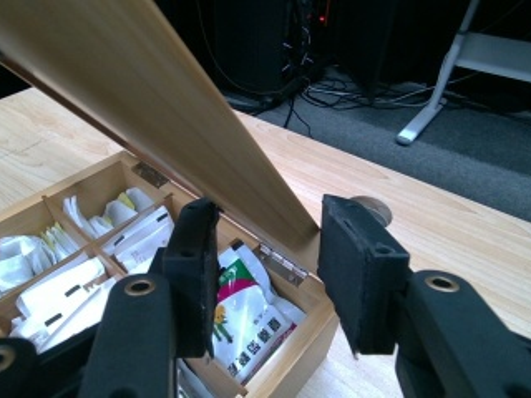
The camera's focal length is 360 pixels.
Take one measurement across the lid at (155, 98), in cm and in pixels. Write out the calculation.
Physical span: about 1.7 cm
Edges: (126, 141), (188, 51)
Span in pixels = sqrt((188 - 126)^2 + (141 - 51)^2) = 109 px
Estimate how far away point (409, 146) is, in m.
1.608
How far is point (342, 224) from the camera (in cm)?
8.4
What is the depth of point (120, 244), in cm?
25.4
